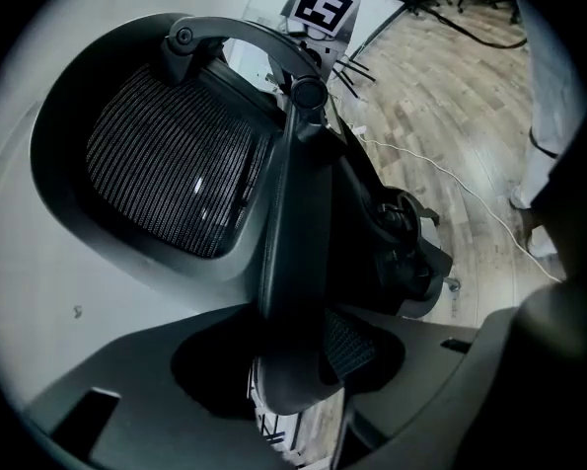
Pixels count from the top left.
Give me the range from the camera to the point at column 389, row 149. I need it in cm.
104.4 centimeters.
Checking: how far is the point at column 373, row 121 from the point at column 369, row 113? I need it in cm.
19.4 centimeters.
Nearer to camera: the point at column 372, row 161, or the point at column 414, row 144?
The point at column 414, row 144.
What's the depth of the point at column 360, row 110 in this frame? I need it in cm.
139.3 centimeters.
